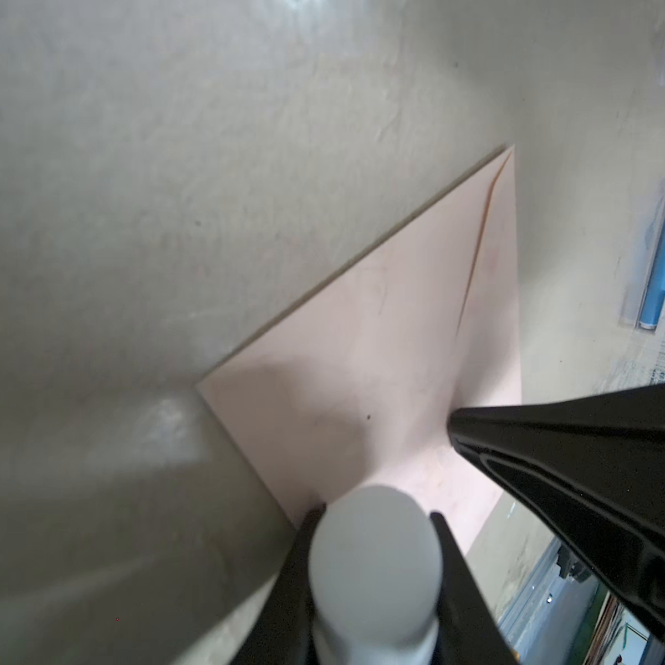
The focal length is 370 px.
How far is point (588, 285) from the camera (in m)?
0.218
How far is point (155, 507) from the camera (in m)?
0.068
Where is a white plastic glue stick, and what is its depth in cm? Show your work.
Location: (373, 550)
Edge pixels: (309, 575), (441, 575)
Span in pixels = 441 - 309 = 132 px
Actual span ≈ 2.2 cm
Distance = focal length * actual span / span in pixels = 370 * 2.2 / 132 = 6.2 cm
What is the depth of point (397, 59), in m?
0.079
